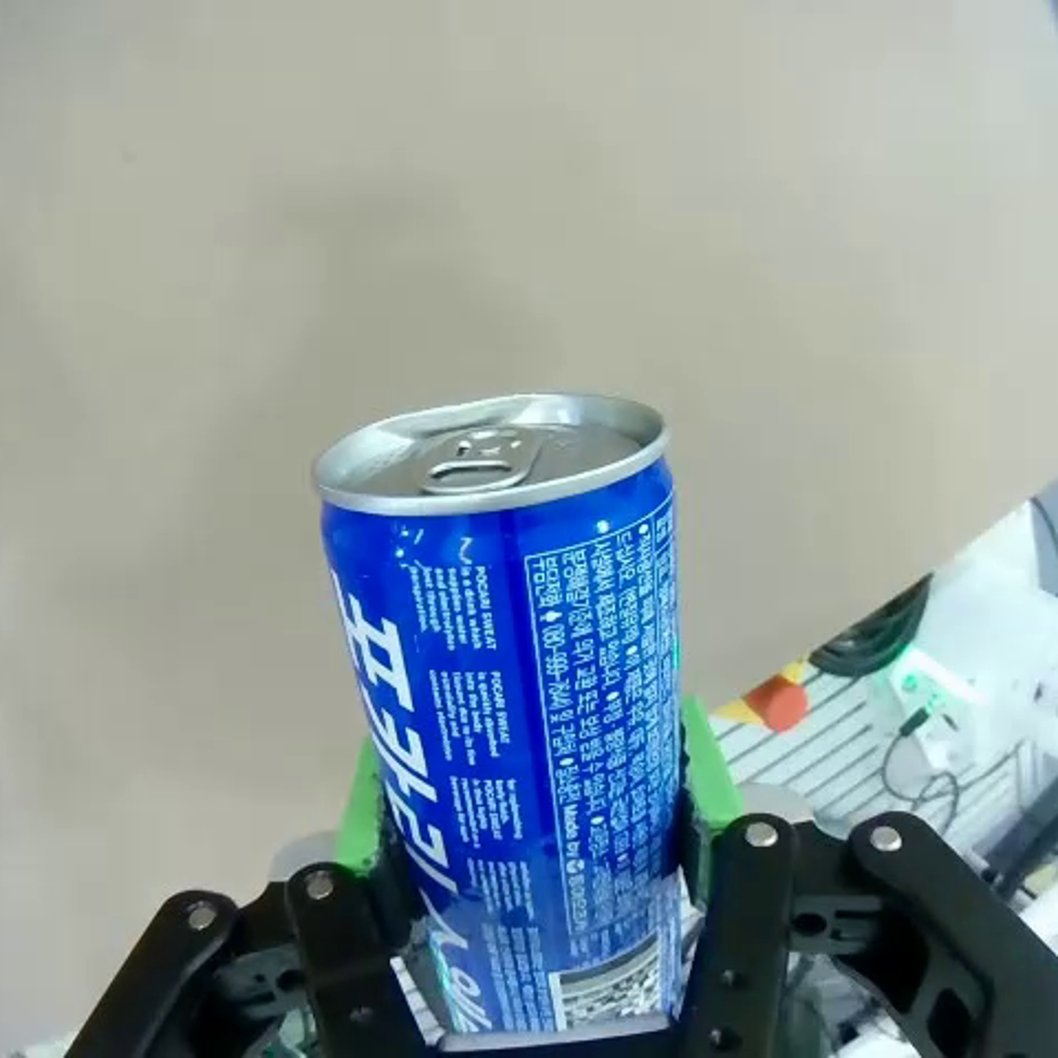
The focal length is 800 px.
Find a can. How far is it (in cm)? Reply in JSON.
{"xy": [503, 527], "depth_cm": 9.9}
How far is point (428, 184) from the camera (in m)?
0.350
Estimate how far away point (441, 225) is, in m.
0.356
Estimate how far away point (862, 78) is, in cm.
38.4
